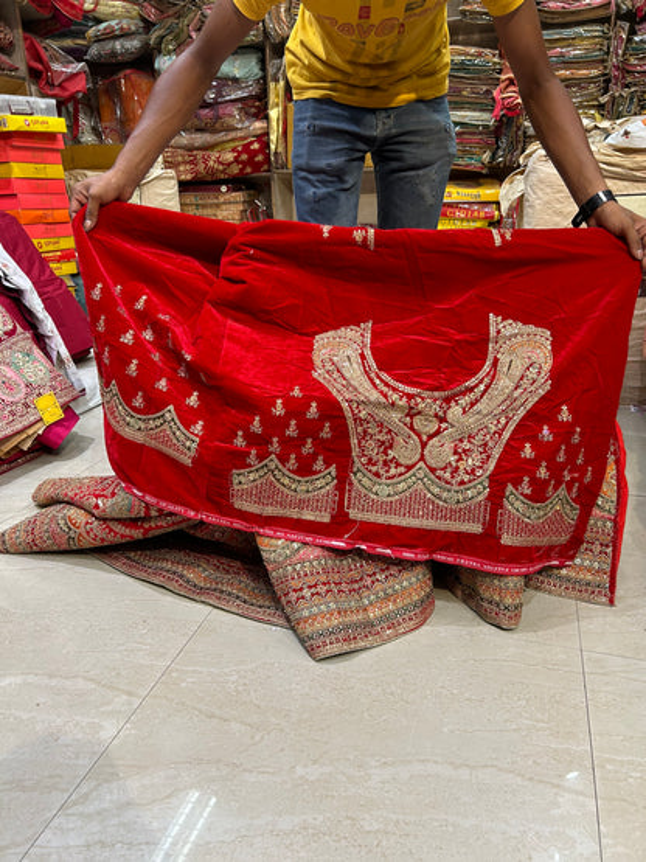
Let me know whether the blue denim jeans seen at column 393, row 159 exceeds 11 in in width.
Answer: Yes
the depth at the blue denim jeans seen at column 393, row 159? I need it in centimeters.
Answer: 206.6 cm
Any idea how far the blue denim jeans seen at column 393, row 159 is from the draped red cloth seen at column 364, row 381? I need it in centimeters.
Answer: 67.0 cm
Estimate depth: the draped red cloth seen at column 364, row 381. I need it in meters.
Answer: 1.664 m
